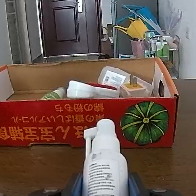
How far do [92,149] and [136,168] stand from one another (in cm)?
13.9

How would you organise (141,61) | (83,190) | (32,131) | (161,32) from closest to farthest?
(83,190)
(32,131)
(141,61)
(161,32)

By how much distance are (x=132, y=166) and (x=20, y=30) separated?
3.915 meters

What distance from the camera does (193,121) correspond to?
14.52 inches

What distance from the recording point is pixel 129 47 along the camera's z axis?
2893 millimetres

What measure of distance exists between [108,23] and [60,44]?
987 millimetres

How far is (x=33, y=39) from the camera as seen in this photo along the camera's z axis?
4.260 m

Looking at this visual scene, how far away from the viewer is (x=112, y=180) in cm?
11.8

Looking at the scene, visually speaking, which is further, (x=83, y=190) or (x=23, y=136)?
(x=23, y=136)

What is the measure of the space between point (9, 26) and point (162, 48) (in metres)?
2.470

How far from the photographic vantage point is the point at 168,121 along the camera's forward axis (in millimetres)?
288

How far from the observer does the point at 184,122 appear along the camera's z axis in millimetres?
368

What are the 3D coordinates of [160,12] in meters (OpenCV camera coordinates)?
(0.688, -0.971, 2.670)

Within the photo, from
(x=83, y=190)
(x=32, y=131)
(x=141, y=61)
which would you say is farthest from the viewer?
(x=141, y=61)

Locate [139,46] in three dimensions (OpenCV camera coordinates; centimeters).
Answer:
(40.5, -50.9, 243.5)

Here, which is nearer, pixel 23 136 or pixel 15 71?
pixel 23 136

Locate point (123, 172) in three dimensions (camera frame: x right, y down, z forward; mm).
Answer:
(13, 39, 127)

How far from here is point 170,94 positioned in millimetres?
305

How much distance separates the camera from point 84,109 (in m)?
0.293

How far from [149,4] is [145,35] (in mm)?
820

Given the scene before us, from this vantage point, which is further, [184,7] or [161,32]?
[161,32]

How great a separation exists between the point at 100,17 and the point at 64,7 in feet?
2.291

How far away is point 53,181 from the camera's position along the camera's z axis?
0.260 metres
